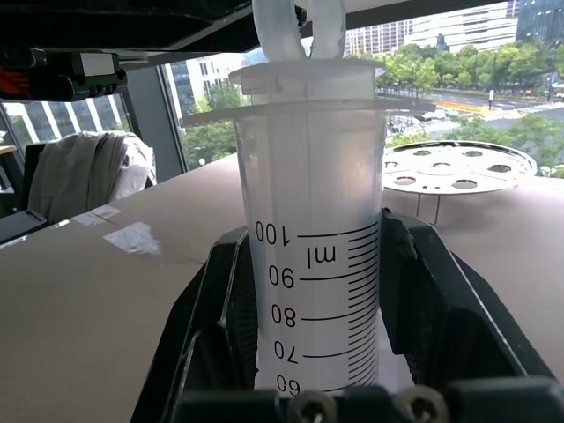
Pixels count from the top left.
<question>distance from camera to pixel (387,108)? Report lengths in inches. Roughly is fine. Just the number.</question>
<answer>3</answer>
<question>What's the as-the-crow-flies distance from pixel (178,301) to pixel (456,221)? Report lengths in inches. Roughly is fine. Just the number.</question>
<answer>15</answer>
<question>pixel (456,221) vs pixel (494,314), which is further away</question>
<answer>pixel (456,221)</answer>
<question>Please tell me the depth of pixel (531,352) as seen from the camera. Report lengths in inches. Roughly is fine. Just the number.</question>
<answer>2</answer>
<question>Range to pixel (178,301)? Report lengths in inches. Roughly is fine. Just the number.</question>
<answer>3</answer>
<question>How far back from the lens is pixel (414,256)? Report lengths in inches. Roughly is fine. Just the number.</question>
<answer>3</answer>
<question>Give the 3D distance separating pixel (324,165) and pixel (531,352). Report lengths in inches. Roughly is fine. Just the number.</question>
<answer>2</answer>
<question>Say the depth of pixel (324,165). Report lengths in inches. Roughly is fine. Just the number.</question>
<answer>3</answer>
